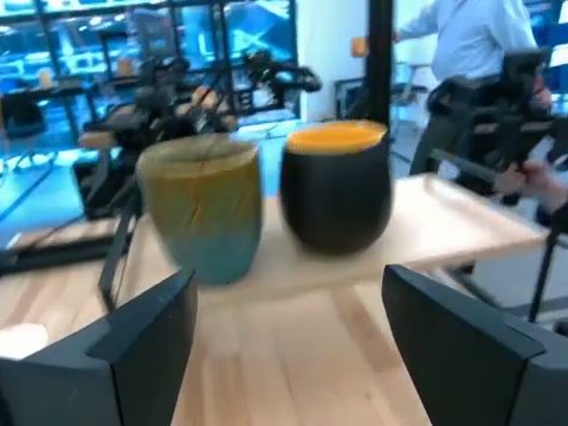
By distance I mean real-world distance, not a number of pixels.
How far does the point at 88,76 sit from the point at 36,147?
96.6 cm

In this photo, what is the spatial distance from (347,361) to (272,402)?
10.4cm

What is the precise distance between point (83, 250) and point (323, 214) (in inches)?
23.20

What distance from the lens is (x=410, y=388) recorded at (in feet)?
1.37

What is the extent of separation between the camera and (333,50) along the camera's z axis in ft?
12.53

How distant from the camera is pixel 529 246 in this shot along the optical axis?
1.298ft

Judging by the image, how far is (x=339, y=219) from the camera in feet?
1.10

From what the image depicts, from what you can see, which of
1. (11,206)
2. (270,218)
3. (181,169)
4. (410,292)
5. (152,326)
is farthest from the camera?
(11,206)

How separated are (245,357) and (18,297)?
436 millimetres

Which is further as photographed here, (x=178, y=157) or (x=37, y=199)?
(x=37, y=199)

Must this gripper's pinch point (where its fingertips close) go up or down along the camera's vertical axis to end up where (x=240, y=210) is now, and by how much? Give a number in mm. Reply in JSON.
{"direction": "up", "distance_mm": 22}

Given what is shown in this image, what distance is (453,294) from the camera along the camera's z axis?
87 mm

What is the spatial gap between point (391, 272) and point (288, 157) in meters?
0.25

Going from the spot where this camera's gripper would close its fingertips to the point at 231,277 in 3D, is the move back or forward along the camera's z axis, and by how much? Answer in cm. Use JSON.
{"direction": "forward", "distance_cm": 21.7}

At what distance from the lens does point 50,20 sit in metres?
3.35

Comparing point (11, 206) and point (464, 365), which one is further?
point (11, 206)

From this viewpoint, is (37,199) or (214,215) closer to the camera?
(214,215)

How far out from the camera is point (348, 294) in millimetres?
579

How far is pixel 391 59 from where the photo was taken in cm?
69.3

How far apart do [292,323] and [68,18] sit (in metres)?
3.98

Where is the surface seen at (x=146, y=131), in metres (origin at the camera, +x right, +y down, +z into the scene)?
(-0.186, -0.109, 0.503)

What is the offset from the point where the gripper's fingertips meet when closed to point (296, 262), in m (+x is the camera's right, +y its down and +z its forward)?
(0.011, 0.029, 0.277)

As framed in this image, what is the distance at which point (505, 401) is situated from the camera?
0.210ft

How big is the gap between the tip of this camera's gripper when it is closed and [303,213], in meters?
0.23

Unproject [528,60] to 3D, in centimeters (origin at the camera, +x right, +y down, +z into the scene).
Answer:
(30.1, -18.8, 49.8)

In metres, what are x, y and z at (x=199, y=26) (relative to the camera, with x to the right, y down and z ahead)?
(-0.784, -1.717, 3.477)

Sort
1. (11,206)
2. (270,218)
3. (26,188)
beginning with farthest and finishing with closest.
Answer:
(26,188)
(11,206)
(270,218)
